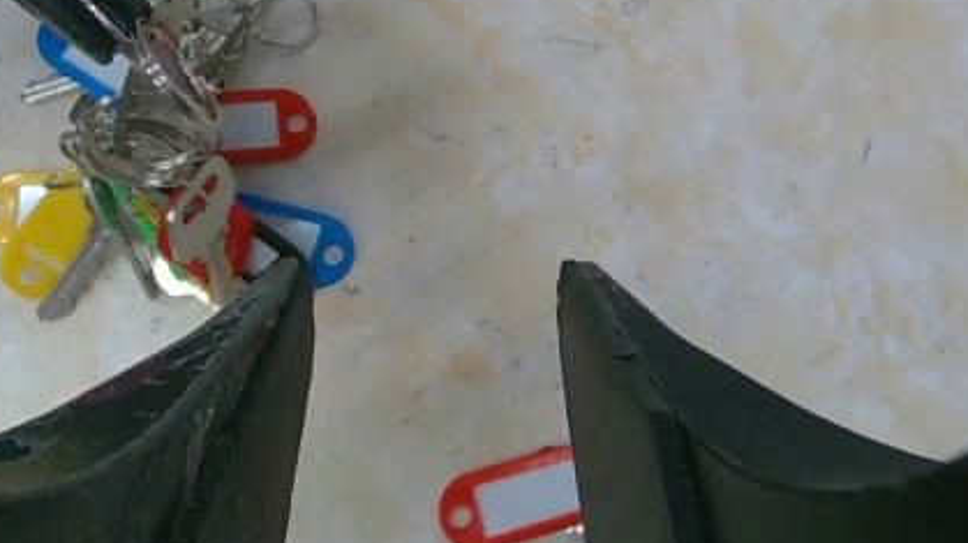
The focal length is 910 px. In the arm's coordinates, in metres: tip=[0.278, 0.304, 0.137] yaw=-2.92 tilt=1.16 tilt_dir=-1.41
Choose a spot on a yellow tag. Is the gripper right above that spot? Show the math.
Yellow tag: at (51, 236)
Spot straight below the gripper: (384, 343)
Gap right in the picture: about -0.096 m
Gap up in the picture: about 0.028 m
Picture right, in the arm's axes = (cos(yaw), sin(yaw)) = (cos(-2.92), sin(-2.92)) = (-0.976, -0.220)
Picture up, in the arm's axes = (-sin(yaw), cos(yaw)) = (0.220, -0.976)
Move = gap right * picture right + gap up * picture up = -0.096 * (-0.976, -0.220) + 0.028 * (0.220, -0.976) = (0.100, -0.006) m
New position = tip + move = (0.278, 0.304) + (0.100, -0.006) = (0.378, 0.298) m
Distance to move = sqrt(0.100^2 + (-0.006)^2) = 0.100 m
Lined up (within 0.02 m)? 0.100 >= 0.02, so no
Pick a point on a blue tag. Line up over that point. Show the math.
Blue tag: at (329, 243)
Spot straight below the gripper: (384, 343)
Gap right in the picture: about -0.018 m
Gap up in the picture: about 0.029 m
Picture right, in the arm's axes = (cos(yaw), sin(yaw)) = (cos(-2.92), sin(-2.92)) = (-0.976, -0.220)
Picture up, in the arm's axes = (-sin(yaw), cos(yaw)) = (0.220, -0.976)
Move = gap right * picture right + gap up * picture up = -0.018 * (-0.976, -0.220) + 0.029 * (0.220, -0.976) = (0.024, -0.024) m
New position = tip + move = (0.278, 0.304) + (0.024, -0.024) = (0.302, 0.280) m
Distance to move = sqrt(0.024^2 + (-0.024)^2) = 0.034 m
Lined up to begin with (within 0.02 m)? 0.034 >= 0.02, so no
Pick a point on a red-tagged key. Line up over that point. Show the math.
Red-tagged key: at (266, 121)
Spot straight below the gripper: (384, 343)
Gap right in the picture: about -0.038 m
Gap up in the picture: about 0.066 m
Picture right, in the arm's axes = (cos(yaw), sin(yaw)) = (cos(-2.92), sin(-2.92)) = (-0.976, -0.220)
Picture up, in the arm's axes = (-sin(yaw), cos(yaw)) = (0.220, -0.976)
Move = gap right * picture right + gap up * picture up = -0.038 * (-0.976, -0.220) + 0.066 * (0.220, -0.976) = (0.052, -0.056) m
New position = tip + move = (0.278, 0.304) + (0.052, -0.056) = (0.330, 0.248) m
Distance to move = sqrt(0.052^2 + (-0.056)^2) = 0.076 m
Lined up to begin with (within 0.02 m)? 0.076 >= 0.02, so no
